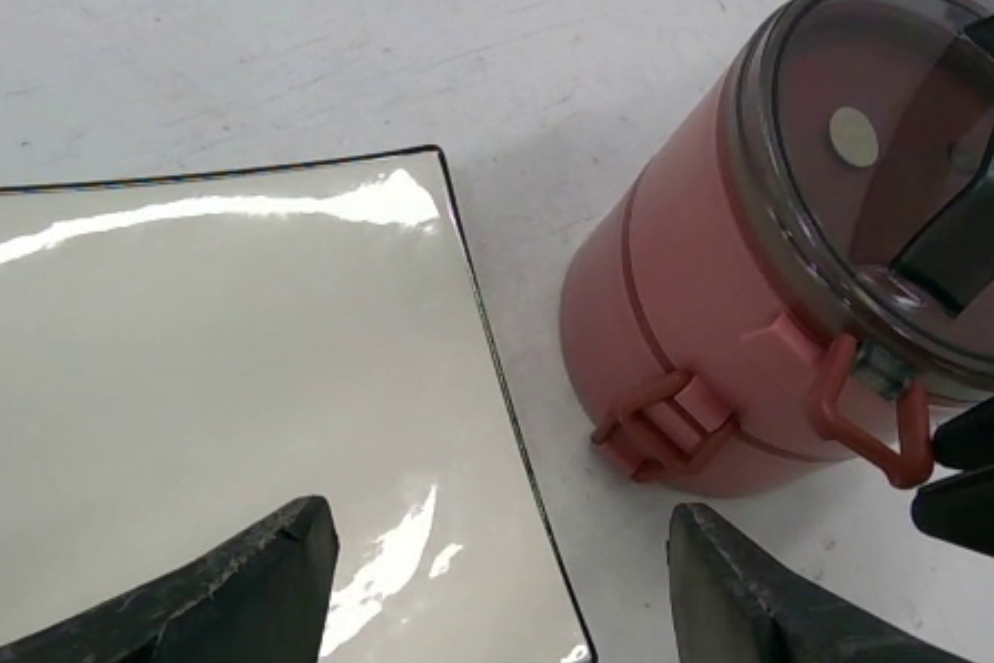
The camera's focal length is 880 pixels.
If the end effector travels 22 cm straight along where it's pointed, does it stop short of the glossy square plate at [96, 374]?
No
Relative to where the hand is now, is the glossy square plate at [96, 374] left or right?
Left
